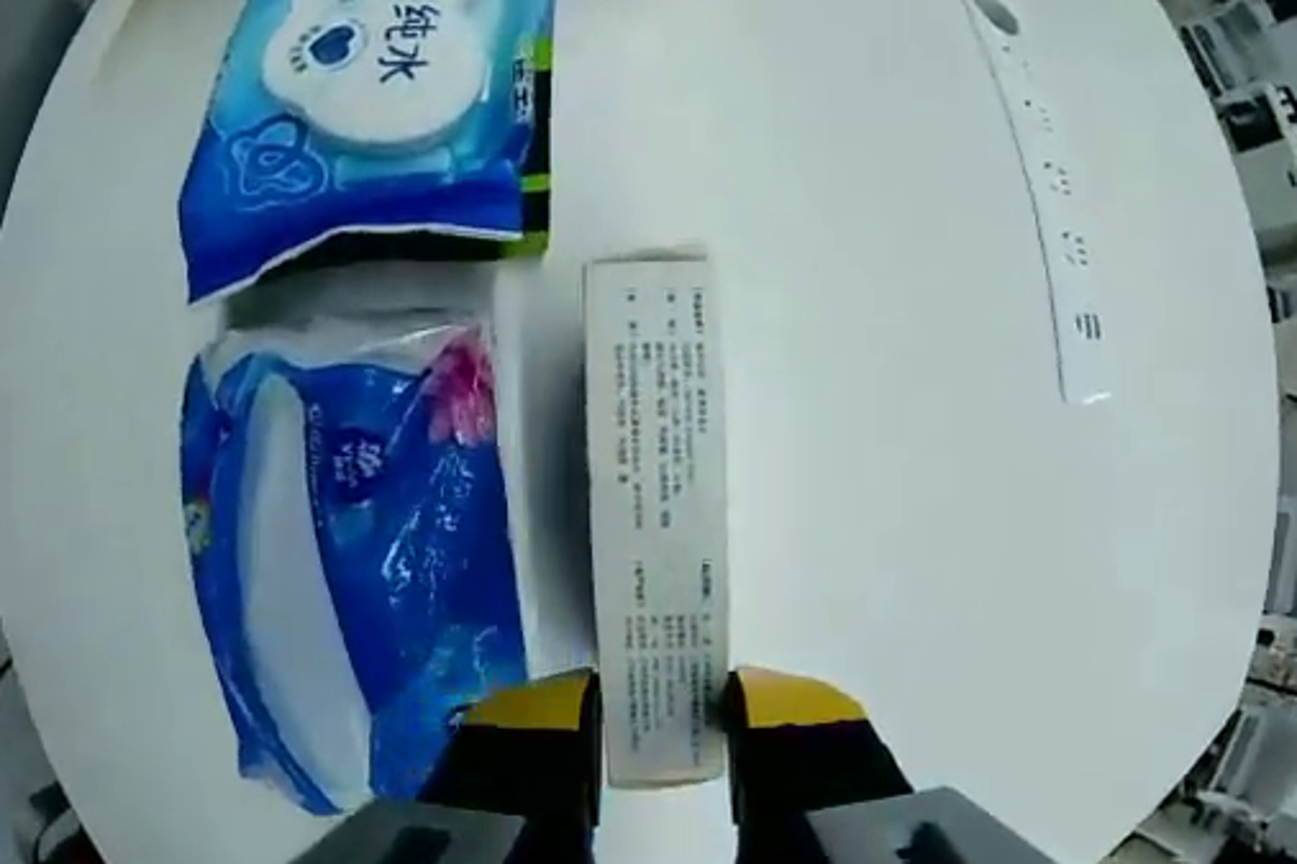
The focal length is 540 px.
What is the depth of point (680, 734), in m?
0.102
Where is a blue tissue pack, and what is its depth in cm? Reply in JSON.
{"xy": [342, 562], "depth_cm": 9.8}
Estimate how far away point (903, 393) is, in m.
0.190
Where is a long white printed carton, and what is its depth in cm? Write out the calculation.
Pixel: (654, 498)
Edges: (591, 523), (726, 519)
Size in the image = √((726 − 591)² + (523 − 519)²) = 135 px
Actual size ≈ 2.6 cm
Depth = focal length × actual size ÷ size in the image = 540 × 2.6 ÷ 135 = 10.4 cm
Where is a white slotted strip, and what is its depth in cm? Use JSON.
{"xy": [1044, 165], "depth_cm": 21.4}
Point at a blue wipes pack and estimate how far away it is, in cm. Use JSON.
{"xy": [383, 75], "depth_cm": 11.2}
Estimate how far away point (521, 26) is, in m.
0.124
